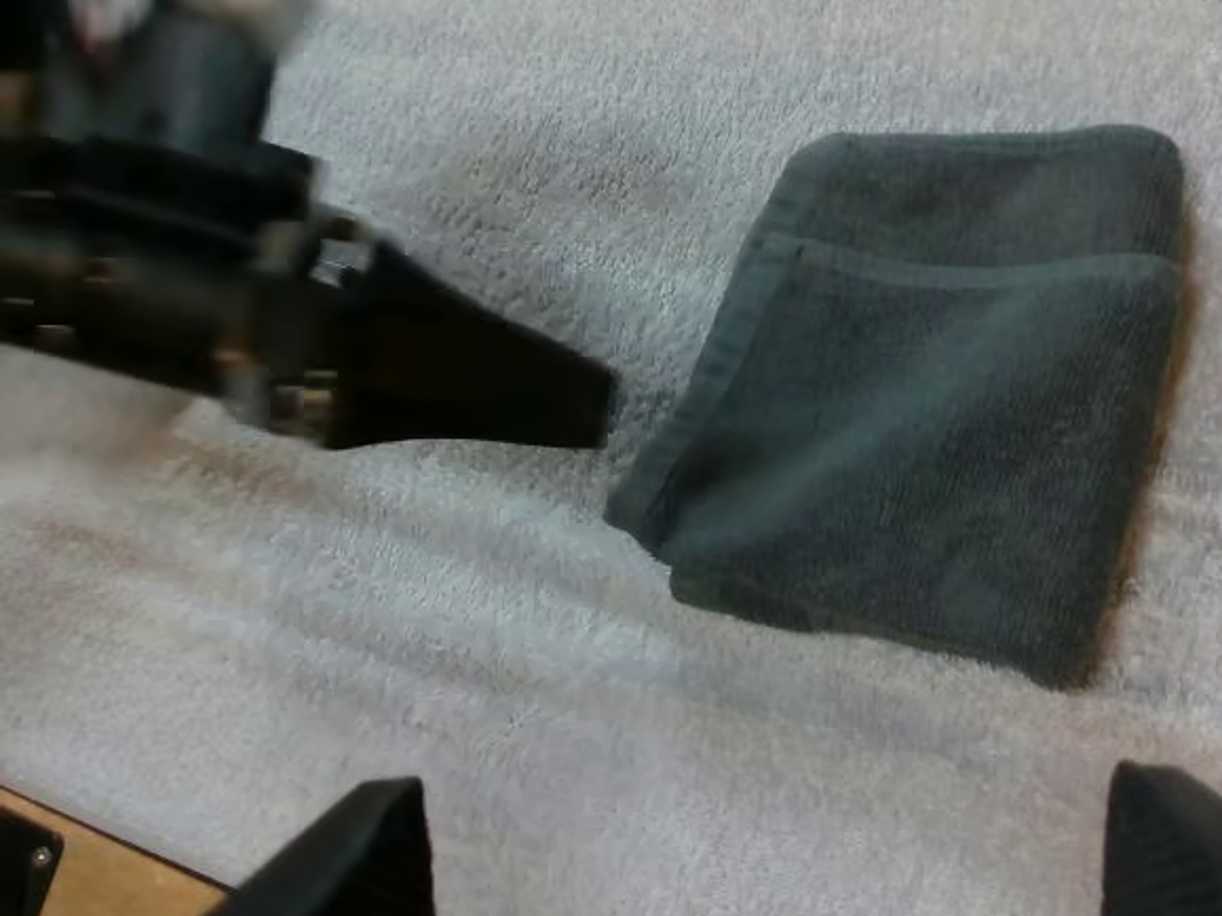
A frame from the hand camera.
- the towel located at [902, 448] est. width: 14cm
